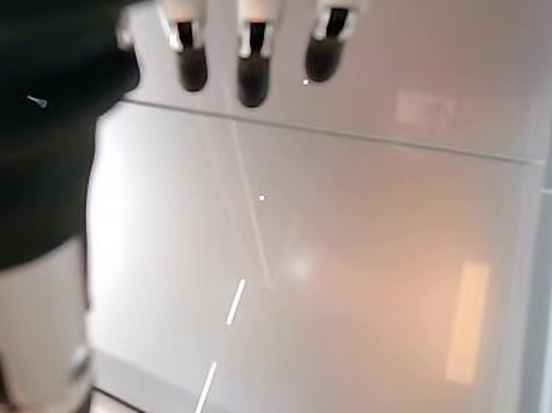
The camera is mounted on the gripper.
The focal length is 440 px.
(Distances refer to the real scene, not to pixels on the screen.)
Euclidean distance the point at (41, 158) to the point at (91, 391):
6.4 cm
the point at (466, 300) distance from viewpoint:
56.0 cm
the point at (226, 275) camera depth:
58.7 cm
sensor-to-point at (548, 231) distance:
64.2 cm
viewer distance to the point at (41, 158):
5.6 cm
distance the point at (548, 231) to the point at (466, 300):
16.9 cm
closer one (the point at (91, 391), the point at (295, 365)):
The point at (91, 391)
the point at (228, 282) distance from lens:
58.1 cm
